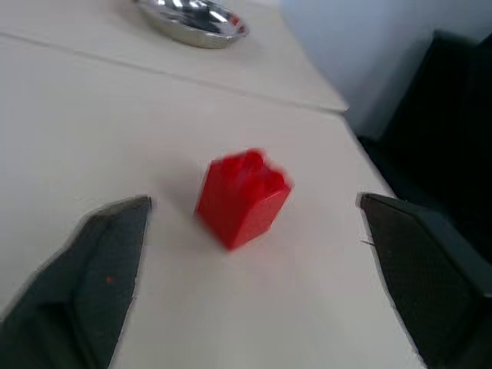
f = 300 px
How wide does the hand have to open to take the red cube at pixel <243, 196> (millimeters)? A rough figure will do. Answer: approximately 50 mm
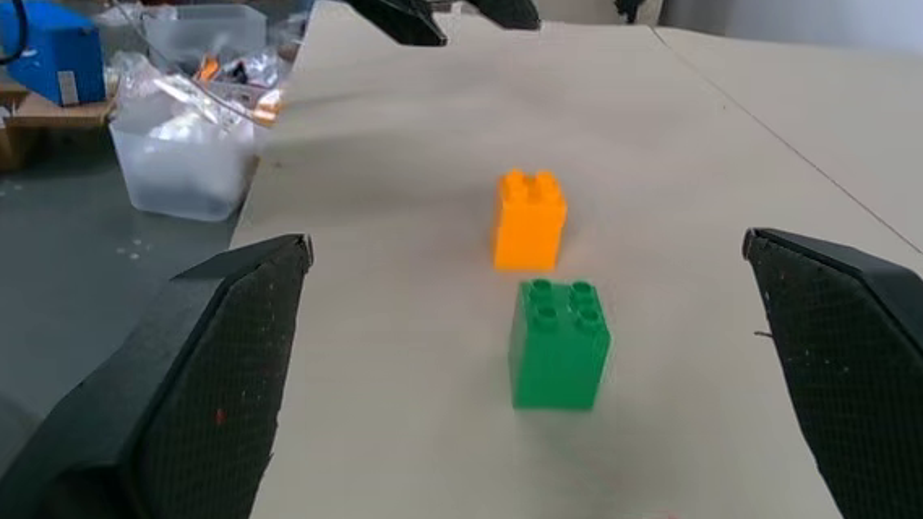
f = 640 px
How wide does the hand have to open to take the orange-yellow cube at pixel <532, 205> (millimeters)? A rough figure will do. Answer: approximately 31 mm
